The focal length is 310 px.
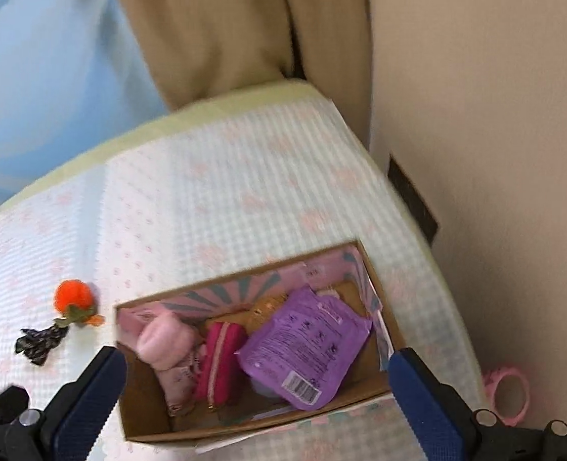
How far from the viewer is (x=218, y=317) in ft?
1.299

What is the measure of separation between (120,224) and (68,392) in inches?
21.05

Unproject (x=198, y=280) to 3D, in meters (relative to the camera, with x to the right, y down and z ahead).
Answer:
(-0.126, 0.073, 0.448)

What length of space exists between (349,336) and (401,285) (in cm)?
11.6

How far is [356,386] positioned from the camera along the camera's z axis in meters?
0.302

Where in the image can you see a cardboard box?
(174, 432)

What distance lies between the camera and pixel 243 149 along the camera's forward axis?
0.593 m

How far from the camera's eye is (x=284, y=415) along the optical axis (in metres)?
0.252

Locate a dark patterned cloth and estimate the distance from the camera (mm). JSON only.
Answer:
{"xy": [40, 342], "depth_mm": 394}

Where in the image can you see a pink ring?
(508, 393)

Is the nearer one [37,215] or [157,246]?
[157,246]

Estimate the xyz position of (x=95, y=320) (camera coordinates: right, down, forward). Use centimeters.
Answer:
(-31.1, 14.4, 43.3)

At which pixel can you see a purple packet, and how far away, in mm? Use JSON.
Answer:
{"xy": [303, 345], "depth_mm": 303}

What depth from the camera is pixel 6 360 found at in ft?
1.312

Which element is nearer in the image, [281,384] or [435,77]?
[281,384]

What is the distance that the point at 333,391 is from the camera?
0.905 ft

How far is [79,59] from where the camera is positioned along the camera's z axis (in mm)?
681

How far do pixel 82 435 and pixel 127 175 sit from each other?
643 mm

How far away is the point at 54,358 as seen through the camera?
1.318 ft

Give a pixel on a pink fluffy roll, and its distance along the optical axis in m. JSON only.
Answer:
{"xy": [161, 342], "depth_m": 0.326}

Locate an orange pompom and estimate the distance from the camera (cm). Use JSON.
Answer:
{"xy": [73, 297], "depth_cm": 40.9}

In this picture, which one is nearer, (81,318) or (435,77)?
(81,318)

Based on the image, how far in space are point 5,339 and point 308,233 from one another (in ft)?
2.152
